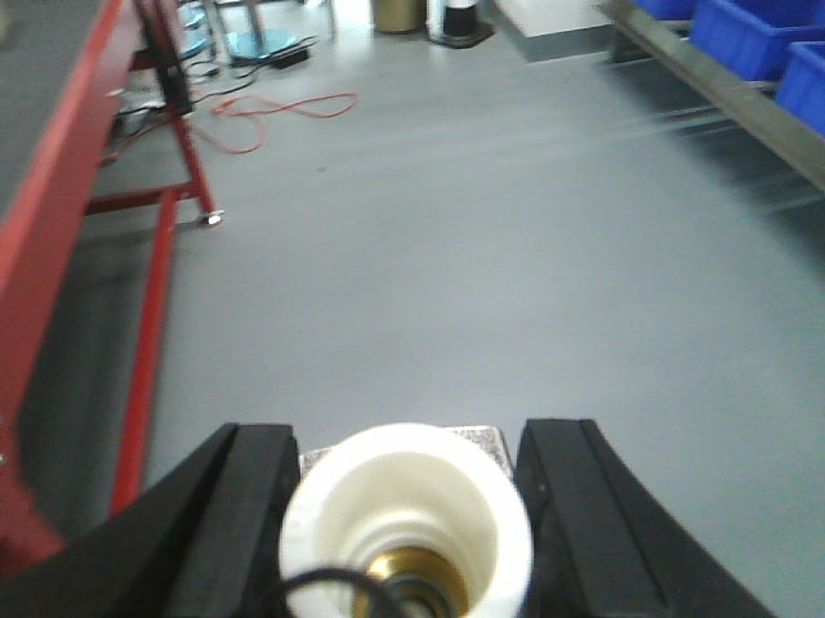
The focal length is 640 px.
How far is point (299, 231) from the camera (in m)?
1.907
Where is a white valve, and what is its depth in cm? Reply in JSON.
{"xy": [387, 477], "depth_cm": 12.6}
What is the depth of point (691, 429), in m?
1.356
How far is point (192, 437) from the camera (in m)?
1.424
